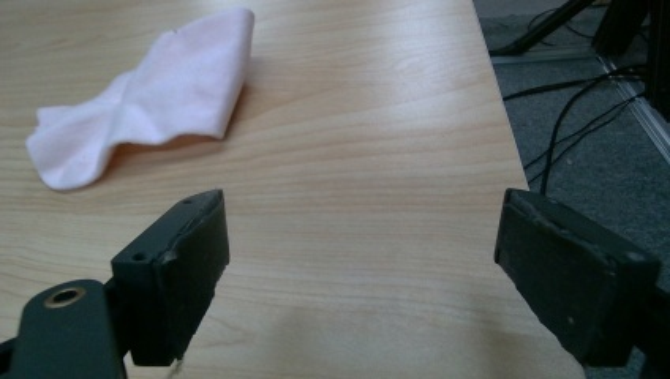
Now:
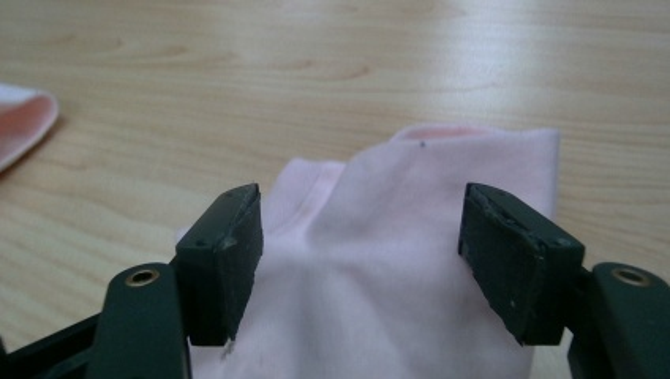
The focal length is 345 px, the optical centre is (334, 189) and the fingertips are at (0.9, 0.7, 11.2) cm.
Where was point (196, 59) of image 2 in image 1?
[74, 43]
